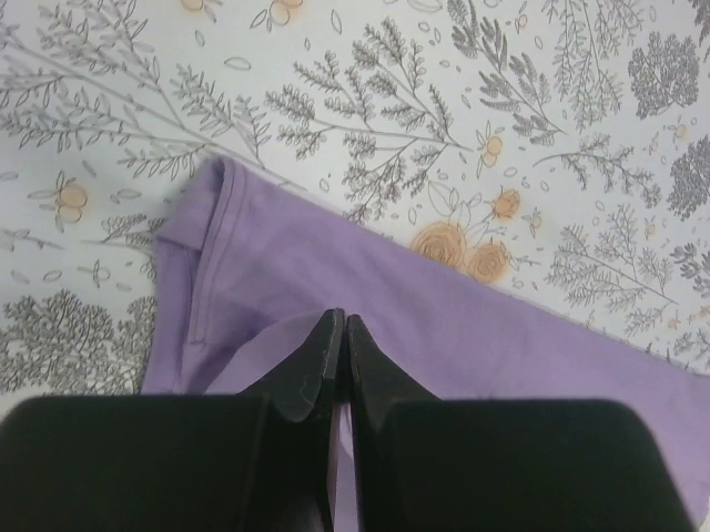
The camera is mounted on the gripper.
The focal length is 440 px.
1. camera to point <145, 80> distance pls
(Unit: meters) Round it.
approx. 0.18 m
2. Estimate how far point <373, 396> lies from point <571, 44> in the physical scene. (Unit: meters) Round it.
approx. 0.27 m
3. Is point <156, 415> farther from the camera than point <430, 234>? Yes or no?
no
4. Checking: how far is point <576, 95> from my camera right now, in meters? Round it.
approx. 0.27 m
